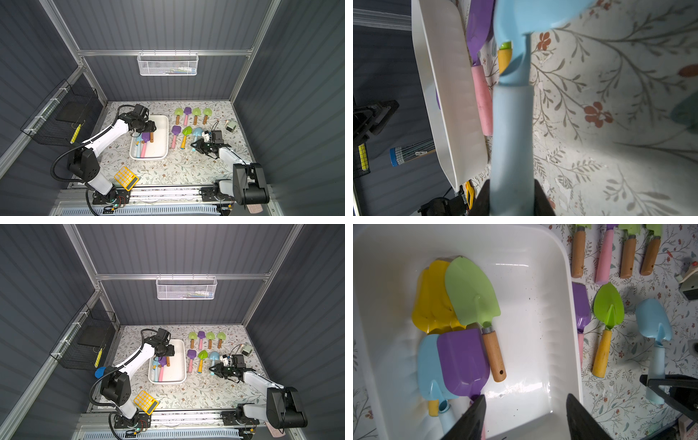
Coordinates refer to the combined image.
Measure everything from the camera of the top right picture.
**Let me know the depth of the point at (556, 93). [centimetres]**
approximately 13.4 centimetres

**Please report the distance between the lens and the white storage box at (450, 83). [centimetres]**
approximately 21.8 centimetres

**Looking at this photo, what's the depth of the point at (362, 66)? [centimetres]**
approximately 53.7 centimetres

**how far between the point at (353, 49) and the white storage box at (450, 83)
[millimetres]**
approximately 701 millimetres

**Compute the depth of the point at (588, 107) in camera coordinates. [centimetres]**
approximately 11.4 centimetres

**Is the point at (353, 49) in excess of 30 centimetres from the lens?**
yes

